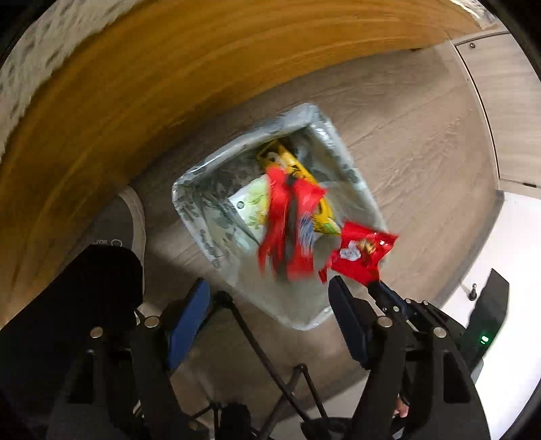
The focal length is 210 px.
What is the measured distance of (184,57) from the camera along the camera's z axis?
0.112 metres

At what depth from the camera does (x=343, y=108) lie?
1.187 ft

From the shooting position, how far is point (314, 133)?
24.0 centimetres

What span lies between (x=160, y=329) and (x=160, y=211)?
34.8 centimetres

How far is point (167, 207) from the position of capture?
0.371 meters

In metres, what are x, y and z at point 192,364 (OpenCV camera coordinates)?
(-0.217, 0.390, 0.474)

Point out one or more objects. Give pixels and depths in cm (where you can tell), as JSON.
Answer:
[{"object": "long red wrapper", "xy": [276, 224]}, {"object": "yellow packet", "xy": [304, 179]}, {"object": "lined bin", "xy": [200, 230], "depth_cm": 22.4}]

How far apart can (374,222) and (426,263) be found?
1.380ft

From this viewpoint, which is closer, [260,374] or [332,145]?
[332,145]

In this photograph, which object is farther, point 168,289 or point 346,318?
point 168,289

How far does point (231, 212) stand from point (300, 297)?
175 millimetres

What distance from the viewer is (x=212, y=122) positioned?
345 millimetres

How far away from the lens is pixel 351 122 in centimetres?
37.0

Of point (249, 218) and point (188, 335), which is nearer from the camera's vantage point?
point (188, 335)

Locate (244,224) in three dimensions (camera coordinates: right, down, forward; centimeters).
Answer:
(-3.9, -0.4, 34.5)

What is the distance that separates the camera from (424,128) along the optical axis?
0.414 m

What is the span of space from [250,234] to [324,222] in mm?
131

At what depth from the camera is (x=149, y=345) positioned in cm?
6.2
